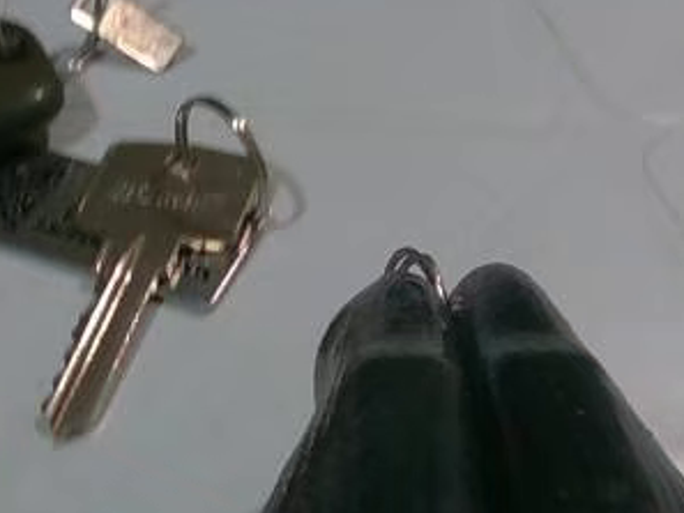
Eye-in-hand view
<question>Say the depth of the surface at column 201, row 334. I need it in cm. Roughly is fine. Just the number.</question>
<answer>12</answer>
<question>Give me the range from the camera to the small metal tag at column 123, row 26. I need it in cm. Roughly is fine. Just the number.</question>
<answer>17</answer>
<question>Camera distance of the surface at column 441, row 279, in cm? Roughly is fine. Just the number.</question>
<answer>13</answer>
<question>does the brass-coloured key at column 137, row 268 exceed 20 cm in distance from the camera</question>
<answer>no</answer>
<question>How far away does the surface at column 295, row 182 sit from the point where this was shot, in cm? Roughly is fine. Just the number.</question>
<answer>15</answer>
